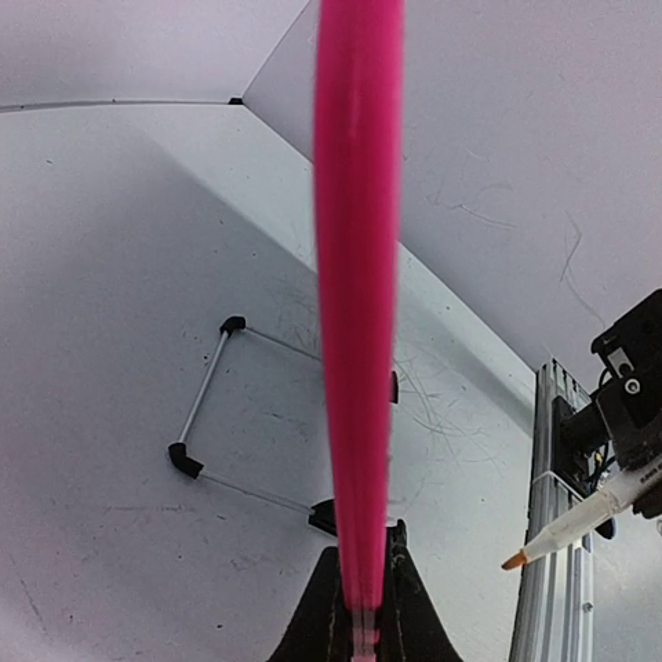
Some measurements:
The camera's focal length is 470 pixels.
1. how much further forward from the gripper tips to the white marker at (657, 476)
1.9 centimeters.
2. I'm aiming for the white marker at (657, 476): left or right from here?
Right.
